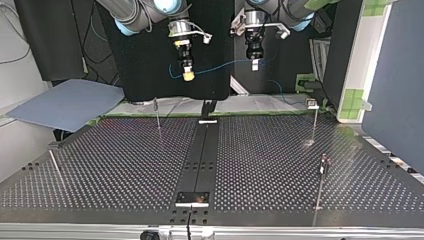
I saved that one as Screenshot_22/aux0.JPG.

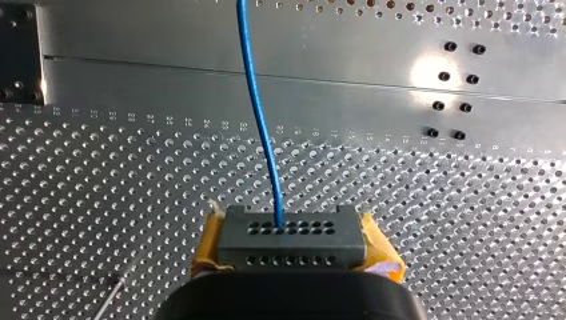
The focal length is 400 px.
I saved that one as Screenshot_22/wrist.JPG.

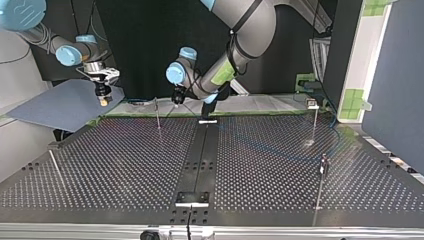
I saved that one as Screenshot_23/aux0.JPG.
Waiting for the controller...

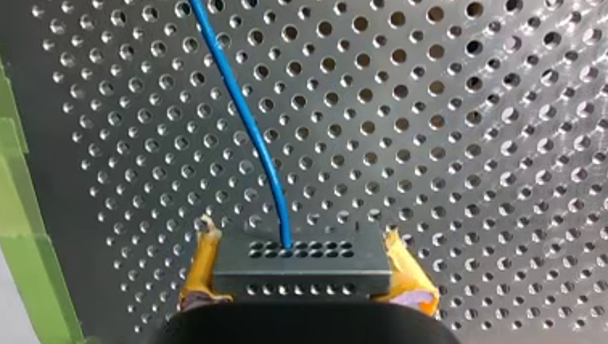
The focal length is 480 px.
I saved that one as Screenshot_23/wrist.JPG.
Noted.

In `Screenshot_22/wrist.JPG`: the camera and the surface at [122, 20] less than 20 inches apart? yes
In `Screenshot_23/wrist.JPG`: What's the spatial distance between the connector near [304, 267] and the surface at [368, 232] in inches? 0.9 inches
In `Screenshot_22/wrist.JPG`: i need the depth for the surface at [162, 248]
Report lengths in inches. 19.1 inches
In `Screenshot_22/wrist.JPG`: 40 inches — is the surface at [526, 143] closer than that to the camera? yes
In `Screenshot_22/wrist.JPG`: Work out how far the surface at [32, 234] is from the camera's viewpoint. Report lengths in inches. 18.7 inches
